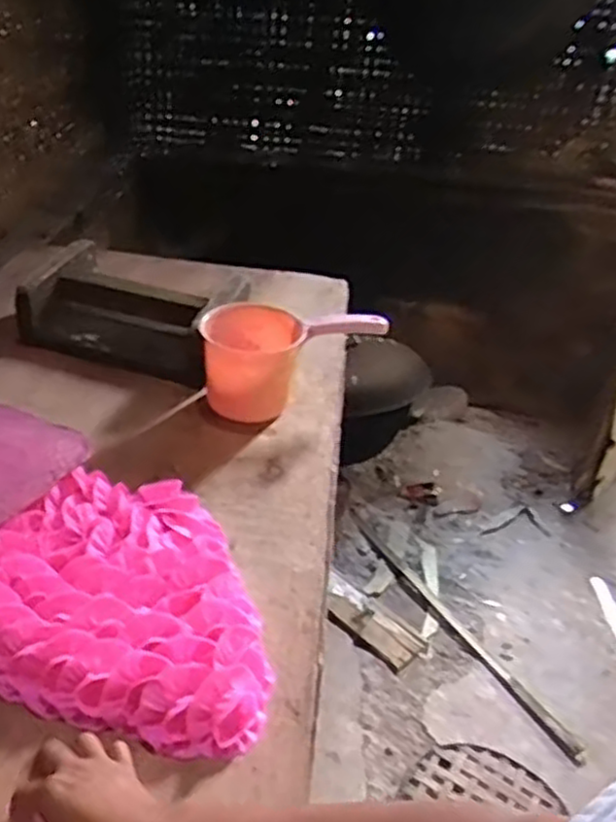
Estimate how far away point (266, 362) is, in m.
0.98
